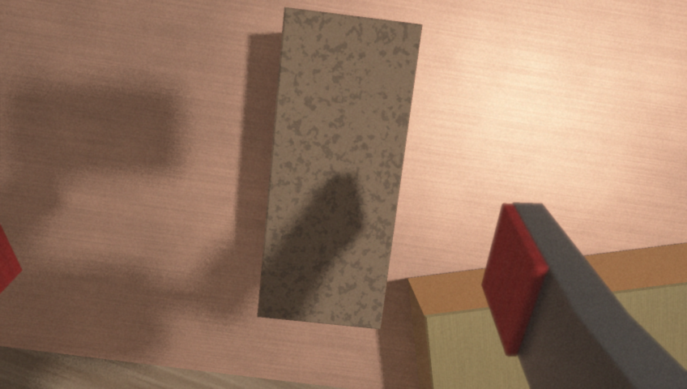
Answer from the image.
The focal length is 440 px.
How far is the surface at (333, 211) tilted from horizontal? About 0 deg.
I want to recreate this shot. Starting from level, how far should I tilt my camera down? About 80 deg.
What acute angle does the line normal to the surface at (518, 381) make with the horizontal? About 90 deg.
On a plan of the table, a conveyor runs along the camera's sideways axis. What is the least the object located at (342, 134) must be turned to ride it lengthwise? About 83 deg.
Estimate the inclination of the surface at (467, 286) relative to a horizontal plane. About 90 deg.
